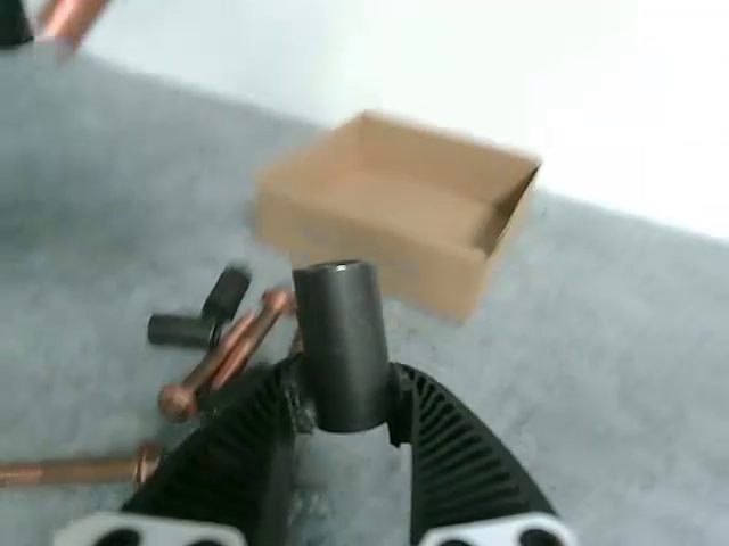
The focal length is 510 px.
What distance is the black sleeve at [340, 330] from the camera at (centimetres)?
around 12 cm

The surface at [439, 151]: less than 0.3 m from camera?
no

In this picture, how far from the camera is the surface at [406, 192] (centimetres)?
around 43 cm

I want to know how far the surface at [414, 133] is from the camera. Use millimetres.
around 421 mm

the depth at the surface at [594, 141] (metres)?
around 0.42 m

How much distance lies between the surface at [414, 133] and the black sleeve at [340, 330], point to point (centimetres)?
around 33 cm

